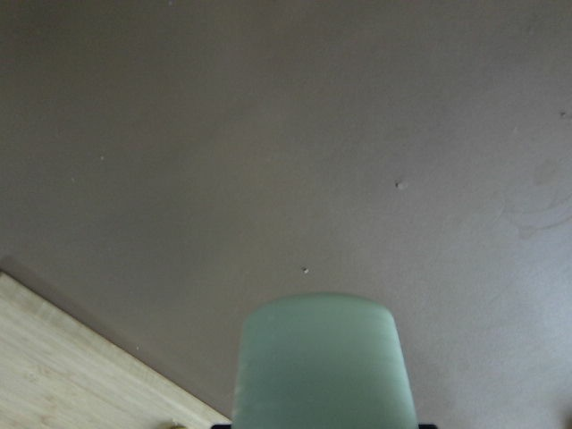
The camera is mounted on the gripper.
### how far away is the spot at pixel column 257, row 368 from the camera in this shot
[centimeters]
9.0 centimeters

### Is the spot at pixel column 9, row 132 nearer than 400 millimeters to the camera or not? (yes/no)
Yes

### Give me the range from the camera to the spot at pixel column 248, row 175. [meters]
0.239 meters

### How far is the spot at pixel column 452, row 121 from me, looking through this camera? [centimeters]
22.6 centimeters

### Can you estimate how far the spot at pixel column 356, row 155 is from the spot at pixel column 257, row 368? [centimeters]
16.6 centimeters

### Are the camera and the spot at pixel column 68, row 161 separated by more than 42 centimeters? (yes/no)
No

